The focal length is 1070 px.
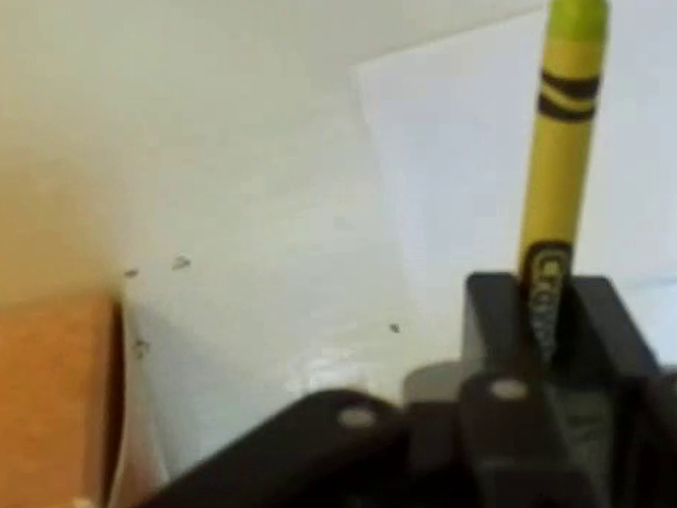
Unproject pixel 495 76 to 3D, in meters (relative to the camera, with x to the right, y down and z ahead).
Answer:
(0.027, -0.031, 0.183)

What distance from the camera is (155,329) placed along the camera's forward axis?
0.20m

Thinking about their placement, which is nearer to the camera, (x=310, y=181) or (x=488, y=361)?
(x=488, y=361)

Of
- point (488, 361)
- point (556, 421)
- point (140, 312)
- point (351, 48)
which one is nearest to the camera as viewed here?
point (556, 421)

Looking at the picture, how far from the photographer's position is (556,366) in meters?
0.16

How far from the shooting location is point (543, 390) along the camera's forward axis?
12.8cm

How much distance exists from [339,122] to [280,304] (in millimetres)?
40

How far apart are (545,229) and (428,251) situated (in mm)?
57

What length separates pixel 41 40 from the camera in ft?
0.55

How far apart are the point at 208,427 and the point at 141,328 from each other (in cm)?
3.0

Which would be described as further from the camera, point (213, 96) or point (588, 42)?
point (213, 96)

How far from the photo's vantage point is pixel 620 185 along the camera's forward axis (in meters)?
0.20

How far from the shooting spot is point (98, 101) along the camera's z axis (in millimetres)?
174

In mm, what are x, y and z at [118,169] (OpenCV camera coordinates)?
(-38, -14, 182)

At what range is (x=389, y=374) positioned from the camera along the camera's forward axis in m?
0.22

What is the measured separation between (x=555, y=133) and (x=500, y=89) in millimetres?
53

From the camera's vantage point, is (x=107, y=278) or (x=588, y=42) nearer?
(x=588, y=42)

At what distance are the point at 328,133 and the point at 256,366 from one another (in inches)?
2.12

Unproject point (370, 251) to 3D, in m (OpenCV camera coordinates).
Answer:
(0.006, -0.001, 0.201)

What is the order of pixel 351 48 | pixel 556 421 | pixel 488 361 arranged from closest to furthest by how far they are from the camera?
pixel 556 421
pixel 488 361
pixel 351 48

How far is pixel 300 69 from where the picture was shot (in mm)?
176

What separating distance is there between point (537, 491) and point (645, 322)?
13.1 centimetres

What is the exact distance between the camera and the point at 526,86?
185mm
